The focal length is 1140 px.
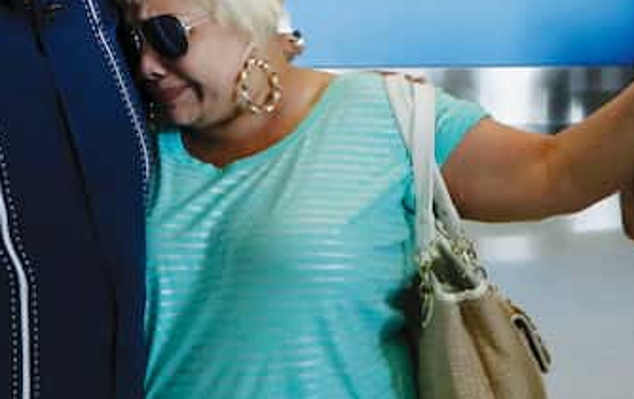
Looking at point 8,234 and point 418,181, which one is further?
point 418,181

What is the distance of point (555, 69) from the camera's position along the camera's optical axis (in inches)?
394

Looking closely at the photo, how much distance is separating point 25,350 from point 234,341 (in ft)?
0.86

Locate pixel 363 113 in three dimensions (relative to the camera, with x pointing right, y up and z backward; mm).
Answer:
(62, 113, -1493)

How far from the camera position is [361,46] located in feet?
32.1

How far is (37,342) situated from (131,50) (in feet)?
1.40

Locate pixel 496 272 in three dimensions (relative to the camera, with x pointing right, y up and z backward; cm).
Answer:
(96, -39, -606)

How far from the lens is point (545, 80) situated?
10.00 metres

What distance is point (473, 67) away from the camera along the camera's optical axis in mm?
9821

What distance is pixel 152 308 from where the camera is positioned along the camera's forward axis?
1.46m

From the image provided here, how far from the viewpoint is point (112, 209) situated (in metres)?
1.35

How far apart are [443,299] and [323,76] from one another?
0.38 meters

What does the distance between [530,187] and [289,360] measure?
0.40 metres

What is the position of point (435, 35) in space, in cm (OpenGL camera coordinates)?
(104, 144, -989)

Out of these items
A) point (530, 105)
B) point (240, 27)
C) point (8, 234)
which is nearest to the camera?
point (8, 234)

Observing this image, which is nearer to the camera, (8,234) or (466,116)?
(8,234)

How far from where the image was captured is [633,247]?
6.64 metres

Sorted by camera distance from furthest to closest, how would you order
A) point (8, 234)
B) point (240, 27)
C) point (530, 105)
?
point (530, 105)
point (240, 27)
point (8, 234)

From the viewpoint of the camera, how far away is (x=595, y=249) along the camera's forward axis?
21.6ft

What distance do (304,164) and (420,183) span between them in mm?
153

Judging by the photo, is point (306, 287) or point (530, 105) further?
point (530, 105)

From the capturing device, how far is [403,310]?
1504mm

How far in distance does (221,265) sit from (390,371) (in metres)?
0.27
